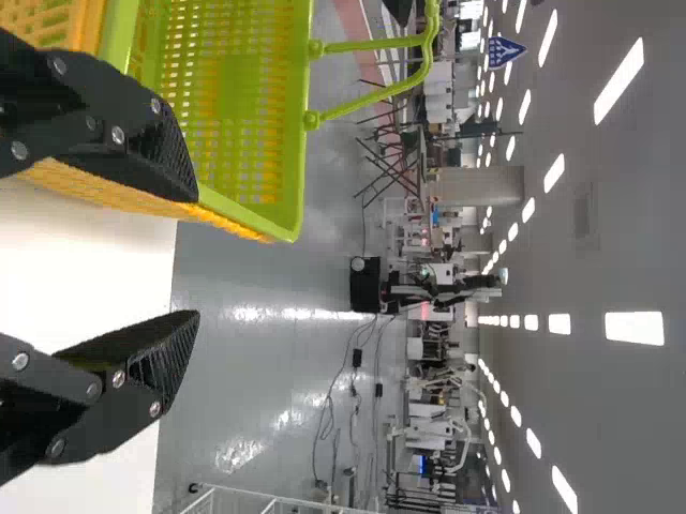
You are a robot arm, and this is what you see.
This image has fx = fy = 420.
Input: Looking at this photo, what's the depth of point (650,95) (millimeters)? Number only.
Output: 3566
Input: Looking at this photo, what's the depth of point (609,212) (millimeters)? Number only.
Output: 4327
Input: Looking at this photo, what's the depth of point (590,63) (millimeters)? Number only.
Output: 4837
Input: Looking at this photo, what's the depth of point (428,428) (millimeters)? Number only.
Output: 6846
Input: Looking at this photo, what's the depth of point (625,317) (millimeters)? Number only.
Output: 3956
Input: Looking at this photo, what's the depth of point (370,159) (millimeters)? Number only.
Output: 5369
